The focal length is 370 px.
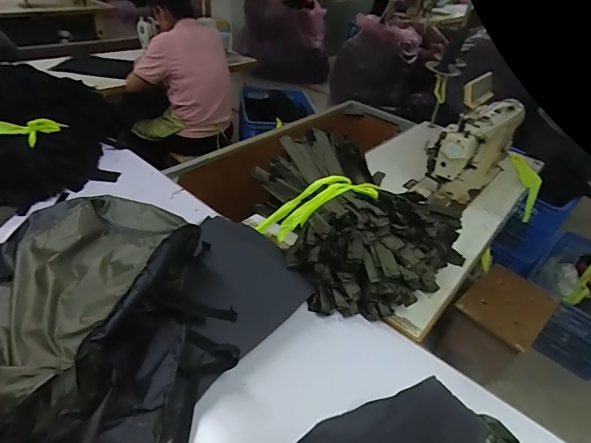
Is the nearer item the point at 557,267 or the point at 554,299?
the point at 554,299

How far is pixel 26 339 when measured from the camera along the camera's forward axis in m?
0.497

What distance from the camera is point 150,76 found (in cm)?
158.9

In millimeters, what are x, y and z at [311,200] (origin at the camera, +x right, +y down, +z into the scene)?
(38, -50, 872)

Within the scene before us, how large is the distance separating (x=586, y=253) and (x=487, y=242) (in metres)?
1.153

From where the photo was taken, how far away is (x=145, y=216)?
2.483 ft

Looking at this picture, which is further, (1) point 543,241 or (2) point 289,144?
(1) point 543,241

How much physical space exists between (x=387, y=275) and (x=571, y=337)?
4.181 ft

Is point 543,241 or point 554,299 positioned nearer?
point 554,299

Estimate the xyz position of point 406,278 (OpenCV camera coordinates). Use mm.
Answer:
(220, 112, 727)

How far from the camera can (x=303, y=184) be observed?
922 millimetres

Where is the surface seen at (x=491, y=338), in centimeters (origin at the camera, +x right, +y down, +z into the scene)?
(64.3, 38.4, 120.0)

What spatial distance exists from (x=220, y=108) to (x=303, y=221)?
110.9 centimetres

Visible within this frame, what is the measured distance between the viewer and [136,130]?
5.948 feet

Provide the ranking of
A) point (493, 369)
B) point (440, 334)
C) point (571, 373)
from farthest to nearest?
1. point (571, 373)
2. point (440, 334)
3. point (493, 369)

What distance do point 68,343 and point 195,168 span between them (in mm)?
839

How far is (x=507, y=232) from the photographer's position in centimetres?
166.7

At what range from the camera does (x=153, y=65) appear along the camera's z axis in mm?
1564

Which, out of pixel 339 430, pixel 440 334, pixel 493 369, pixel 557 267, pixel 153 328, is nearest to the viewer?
pixel 339 430

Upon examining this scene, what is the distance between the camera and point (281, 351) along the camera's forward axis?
72.9 centimetres

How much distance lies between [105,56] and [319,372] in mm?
1933

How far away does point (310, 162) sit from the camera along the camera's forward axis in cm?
95.6

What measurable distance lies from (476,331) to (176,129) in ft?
4.906
